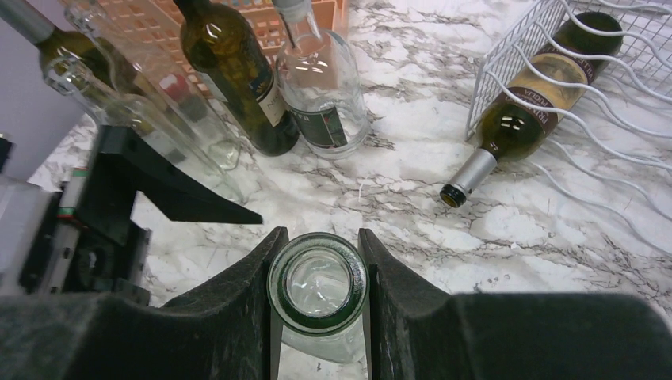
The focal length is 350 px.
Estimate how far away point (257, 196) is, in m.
0.479
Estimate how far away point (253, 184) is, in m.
0.488
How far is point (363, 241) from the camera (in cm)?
13.3
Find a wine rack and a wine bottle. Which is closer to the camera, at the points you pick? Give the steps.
Wine rack: at (635, 79), depth ~ 43.0 cm
Wine bottle: at (220, 45), depth ~ 32.7 cm
Depths: 32.7 < 43.0
Closer to the camera: wine bottle
